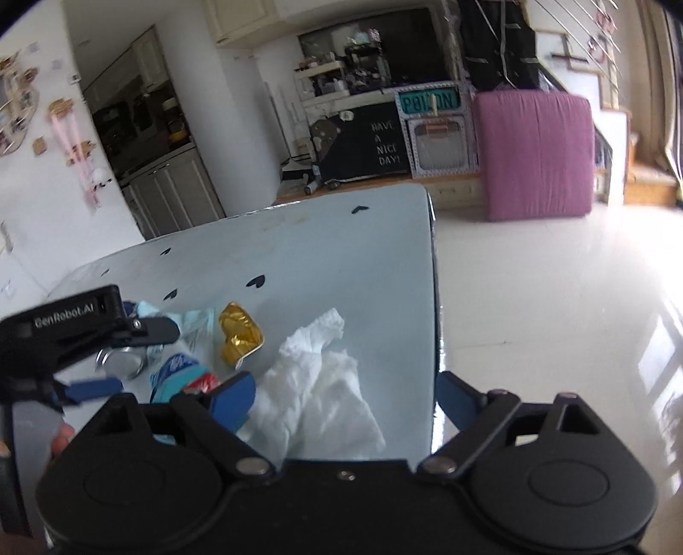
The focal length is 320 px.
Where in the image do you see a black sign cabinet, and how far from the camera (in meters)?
[371, 141], 1.856 meters

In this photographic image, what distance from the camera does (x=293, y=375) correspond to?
18.6 cm

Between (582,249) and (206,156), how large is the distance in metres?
2.51

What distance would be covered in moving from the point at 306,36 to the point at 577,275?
2.30 metres

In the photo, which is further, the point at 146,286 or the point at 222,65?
the point at 222,65

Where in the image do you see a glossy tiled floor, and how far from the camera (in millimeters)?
(555, 299), 1178 millimeters

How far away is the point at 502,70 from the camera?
126.1 cm

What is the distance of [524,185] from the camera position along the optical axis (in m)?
1.53

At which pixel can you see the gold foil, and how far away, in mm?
(239, 333), 277 mm

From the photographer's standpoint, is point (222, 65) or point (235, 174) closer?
point (222, 65)

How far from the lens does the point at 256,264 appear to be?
417mm

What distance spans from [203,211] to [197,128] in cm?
72.0

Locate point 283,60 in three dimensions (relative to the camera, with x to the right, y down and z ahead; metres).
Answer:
(-0.497, -1.781, 1.873)

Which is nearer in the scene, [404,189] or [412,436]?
[412,436]

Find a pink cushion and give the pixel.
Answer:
[533,153]

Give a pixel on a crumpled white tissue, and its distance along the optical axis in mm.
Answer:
(324, 384), 184 mm

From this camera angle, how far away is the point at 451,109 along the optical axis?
1.55 m

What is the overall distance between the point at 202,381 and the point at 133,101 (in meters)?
3.48

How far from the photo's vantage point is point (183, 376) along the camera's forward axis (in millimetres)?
201

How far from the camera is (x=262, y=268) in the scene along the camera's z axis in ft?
1.31

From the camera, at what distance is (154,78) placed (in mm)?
1617

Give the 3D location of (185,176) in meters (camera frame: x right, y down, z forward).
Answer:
(-1.299, -0.958, 2.160)
